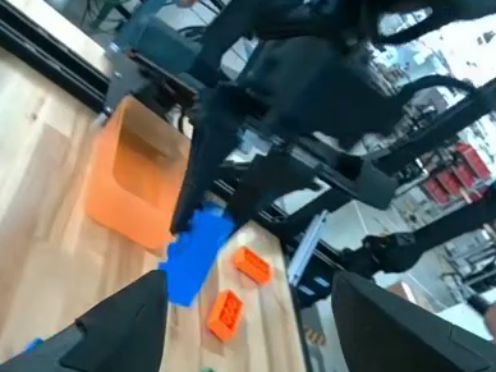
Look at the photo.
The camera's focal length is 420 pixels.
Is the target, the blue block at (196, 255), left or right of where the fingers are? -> Left, no doubt.
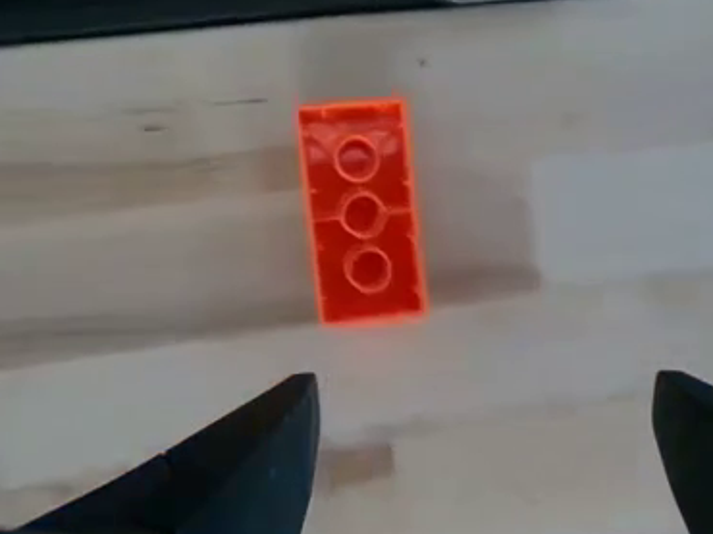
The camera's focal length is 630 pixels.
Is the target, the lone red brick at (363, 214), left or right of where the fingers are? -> Left, no doubt.
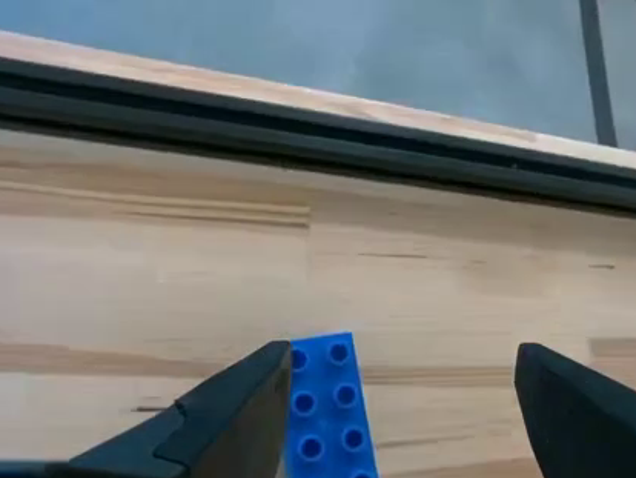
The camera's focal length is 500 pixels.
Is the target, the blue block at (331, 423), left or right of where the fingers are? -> Left, no doubt.
